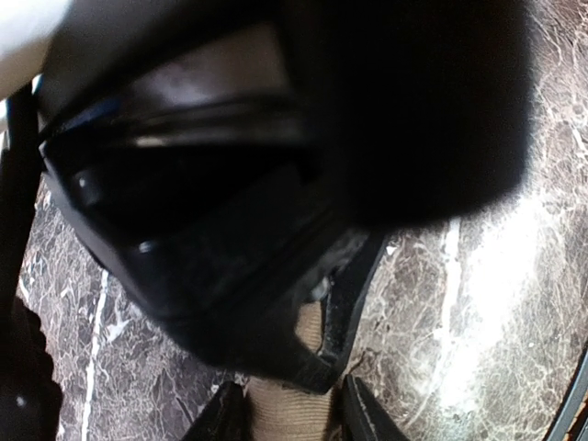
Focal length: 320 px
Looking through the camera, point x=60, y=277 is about 6.6 in away.
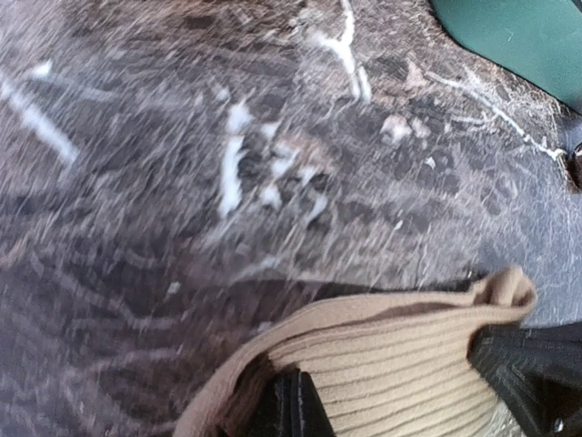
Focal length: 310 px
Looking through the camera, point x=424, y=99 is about 5.2 in away.
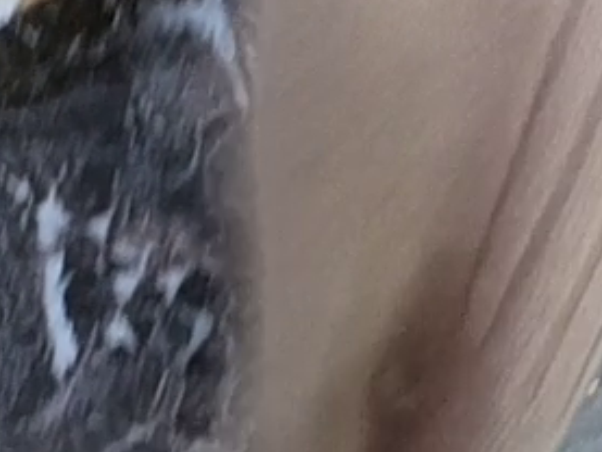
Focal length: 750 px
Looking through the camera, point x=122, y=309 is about 6.1 in away.
